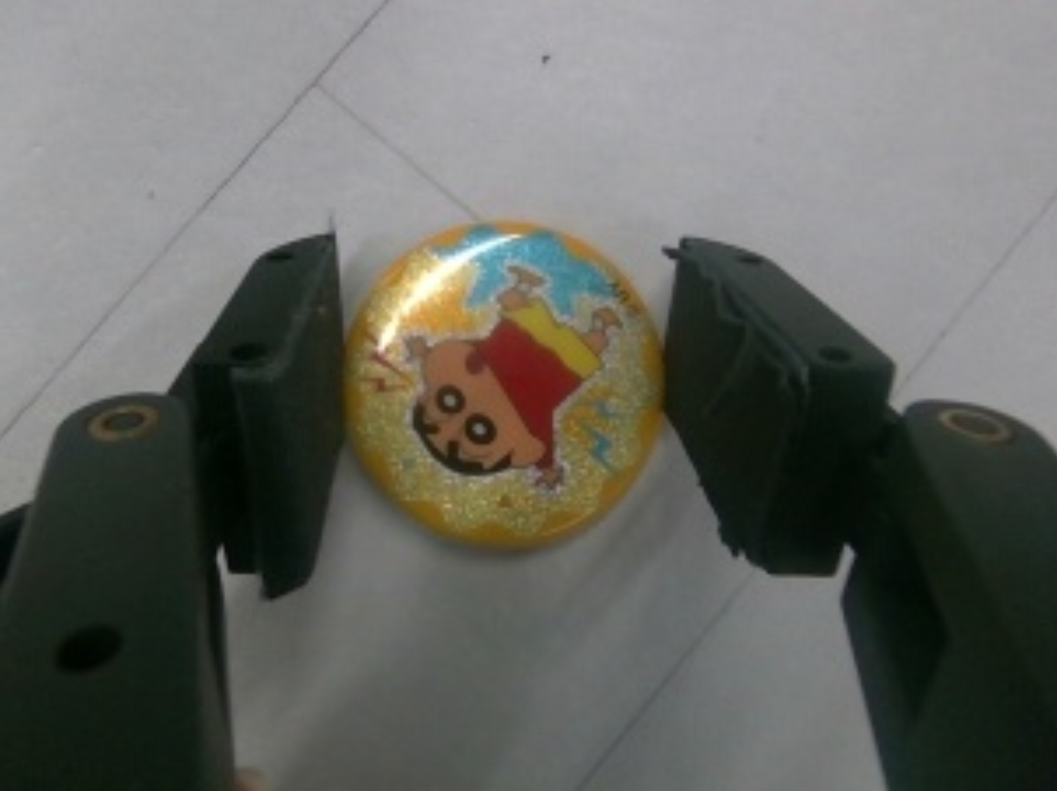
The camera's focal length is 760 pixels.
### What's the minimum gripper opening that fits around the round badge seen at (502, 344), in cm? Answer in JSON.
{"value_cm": 4.2}

